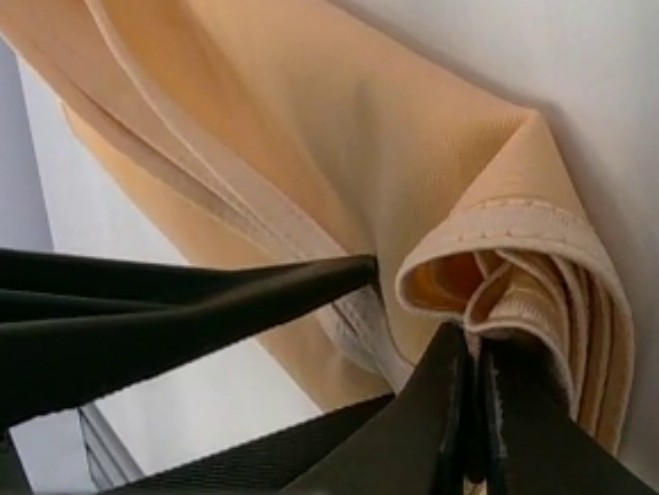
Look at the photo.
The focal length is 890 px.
[request] Which one's nearer, the napkin at x=285, y=87 or the spot at x=589, y=278?
[reply] the spot at x=589, y=278
[request] Which one's nearer, the spot at x=373, y=296 or the spot at x=373, y=450?
[reply] the spot at x=373, y=450
[request] Which one's nearer, the spot at x=10, y=14 or the spot at x=576, y=307?
[reply] the spot at x=576, y=307
[request] In this picture, how far from the camera is the spot at x=67, y=314?
[reply] 167 millimetres
